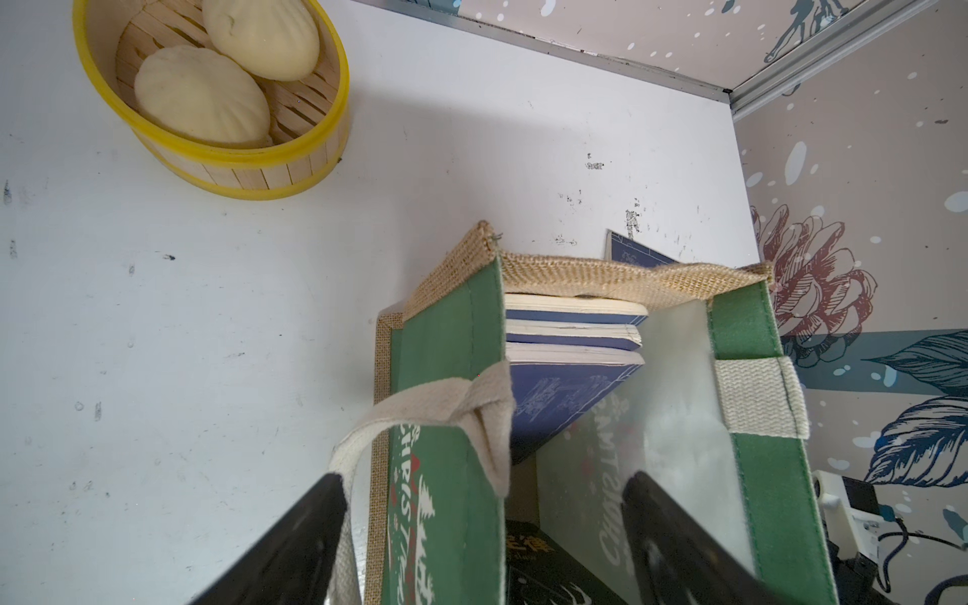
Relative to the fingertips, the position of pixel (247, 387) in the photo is higher.
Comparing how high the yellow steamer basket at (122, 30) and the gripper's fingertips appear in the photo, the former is higher.
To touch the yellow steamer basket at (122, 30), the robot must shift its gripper 0.26 m to the left, 0.14 m up and 0.24 m forward.
